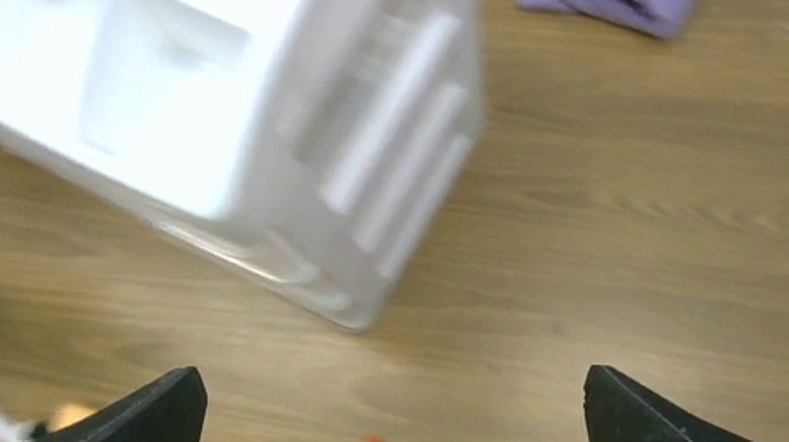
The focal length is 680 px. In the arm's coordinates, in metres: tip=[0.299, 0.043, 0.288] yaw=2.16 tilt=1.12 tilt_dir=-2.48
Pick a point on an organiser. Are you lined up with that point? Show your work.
Organiser: at (247, 31)
Spot straight below the gripper: (469, 430)
Offset right in the image ≈ -0.048 m
Offset up in the image ≈ 0.109 m
Image right, in the arm's axes = (cos(yaw), sin(yaw)) = (cos(2.16), sin(2.16)) = (-0.556, 0.831)
Image up, in the arm's axes = (-sin(yaw), cos(yaw)) = (-0.831, -0.556)
Move = offset right * image right + offset up * image up = -0.048 * (-0.556, 0.831) + 0.109 * (-0.831, -0.556) = (-0.064, -0.100) m
Target = tip + move = (0.299, 0.043) + (-0.064, -0.100) = (0.235, -0.057) m
Length of the move = sqrt((-0.064)^2 + (-0.100)^2) = 0.119 m
Lined up (within 0.02 m)? 0.119 >= 0.02, so no
